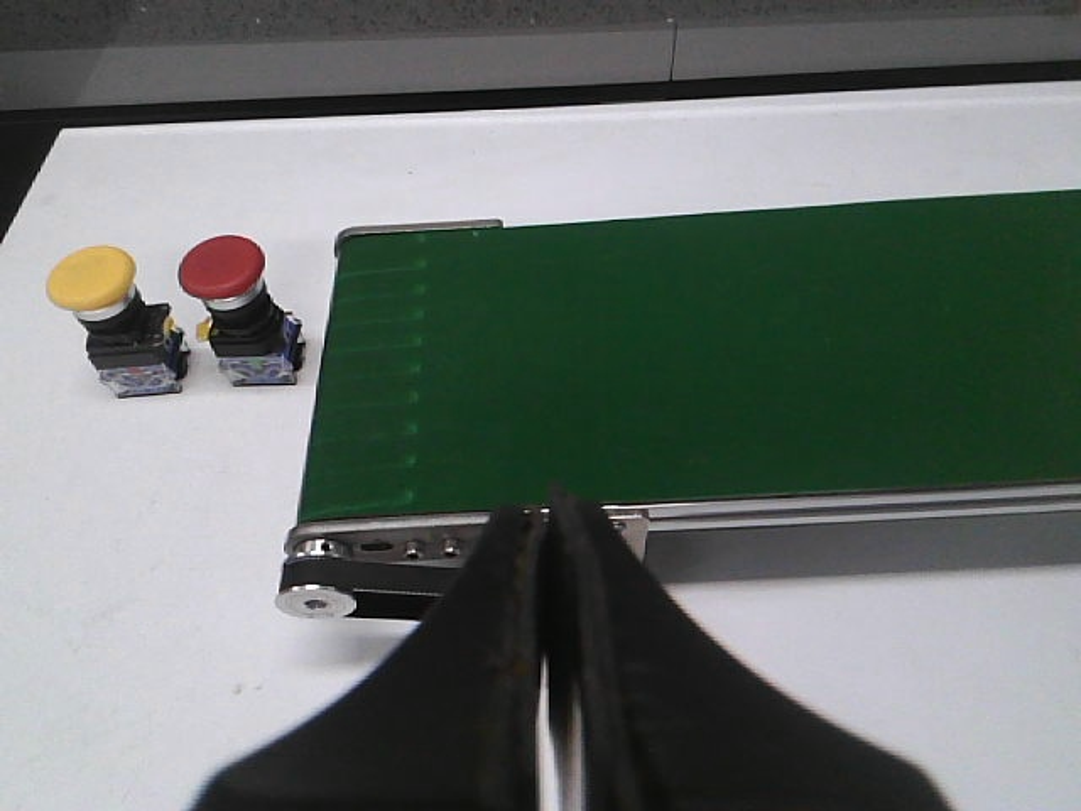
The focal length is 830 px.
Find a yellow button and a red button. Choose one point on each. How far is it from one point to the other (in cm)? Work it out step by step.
Yellow button: at (92, 279), depth ~ 37.4 cm
Red button: at (223, 266), depth ~ 37.6 cm
Difference in the image plane ~ 5.8 cm
Depth difference = 37.6 - 37.4 = 0.2 cm
Distance = sqrt(difference in the image plane**2 + depth difference**2) = sqrt(5.8**2 + 0.2**2) = 5.8 cm
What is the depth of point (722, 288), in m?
0.364
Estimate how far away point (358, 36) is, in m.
0.528
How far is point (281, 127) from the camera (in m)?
0.562
